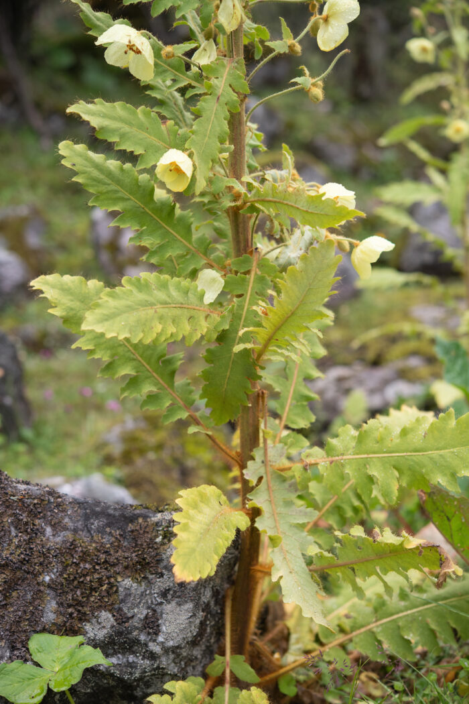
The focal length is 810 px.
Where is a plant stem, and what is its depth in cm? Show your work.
Pixel: (252, 408)
Endpoints: (240, 28), (244, 653)
Apparent span = sqrt((244 - 240)^2 + (653 - 28)^2) = 625 px
Real span: about 80.7 cm
Depth = focal length * real span / apparent span = 810 * 80.7 / 625 = 104.6 cm
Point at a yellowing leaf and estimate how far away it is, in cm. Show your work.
Pixel: (203, 532)
Endpoints: (187, 580), (216, 487)
Apparent span = sqrt((216 - 187)^2 + (580 - 487)^2) = 97 px
Real span: about 10.7 cm
Depth = focal length * real span / apparent span = 810 * 10.7 / 97 = 89.4 cm
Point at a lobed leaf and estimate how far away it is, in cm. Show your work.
Pixel: (135, 205)
Endpoints: (63, 141), (201, 263)
Apparent span = sqrt((201 - 63)^2 + (263 - 141)^2) = 184 px
Real span: about 21.9 cm
Depth = focal length * real span / apparent span = 810 * 21.9 / 184 = 96.4 cm
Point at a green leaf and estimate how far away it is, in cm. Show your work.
Pixel: (285, 532)
Endpoints: (260, 448), (315, 621)
Apparent span = sqrt((315 - 260)^2 + (621 - 448)^2) = 182 px
Real span: about 21.1 cm
Depth = focal length * real span / apparent span = 810 * 21.1 / 182 = 93.9 cm
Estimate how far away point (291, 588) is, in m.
0.886
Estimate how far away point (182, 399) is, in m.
1.066
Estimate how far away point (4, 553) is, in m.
0.970
